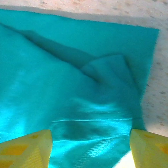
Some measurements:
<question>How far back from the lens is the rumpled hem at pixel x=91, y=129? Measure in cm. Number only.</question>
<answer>10.2</answer>
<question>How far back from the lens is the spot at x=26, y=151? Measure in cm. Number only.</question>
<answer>6.5</answer>
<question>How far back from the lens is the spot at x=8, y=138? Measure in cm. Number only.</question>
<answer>14.1</answer>
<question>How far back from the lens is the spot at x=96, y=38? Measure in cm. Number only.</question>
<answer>11.6</answer>
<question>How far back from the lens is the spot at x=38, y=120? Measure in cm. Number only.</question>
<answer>12.2</answer>
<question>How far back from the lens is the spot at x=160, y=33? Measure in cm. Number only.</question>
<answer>10.1</answer>
